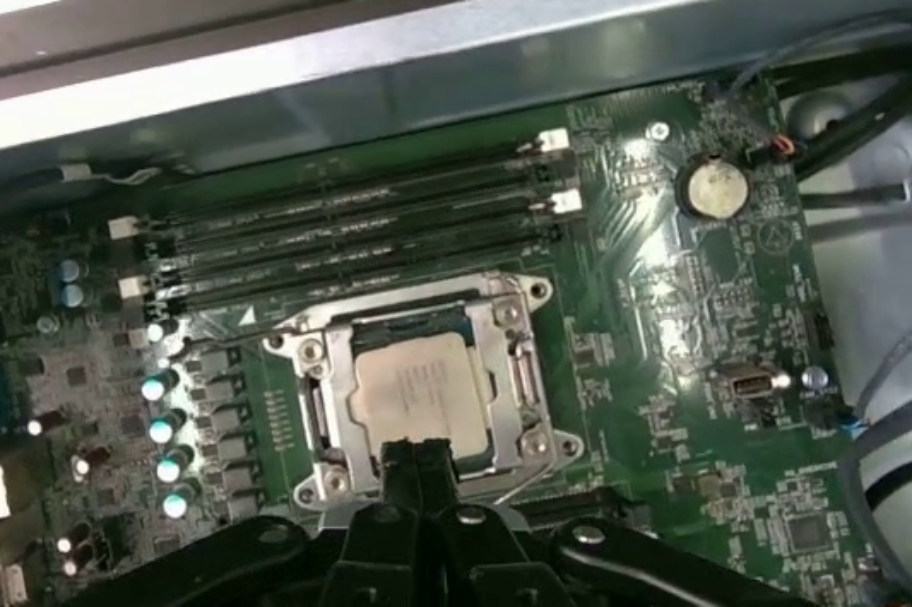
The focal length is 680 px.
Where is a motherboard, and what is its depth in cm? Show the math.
Position in the image: (568, 289)
Edge pixels: (45, 451), (830, 332)
Size in the image = sqrt((830 - 45)^2 + (451 - 332)^2) = 794 px
Actual size ≈ 27.9 cm
Depth = focal length * actual size / size in the image = 680 * 27.9 / 794 = 23.9 cm
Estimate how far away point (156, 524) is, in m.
0.24
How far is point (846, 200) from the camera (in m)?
0.25
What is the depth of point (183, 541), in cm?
24.2
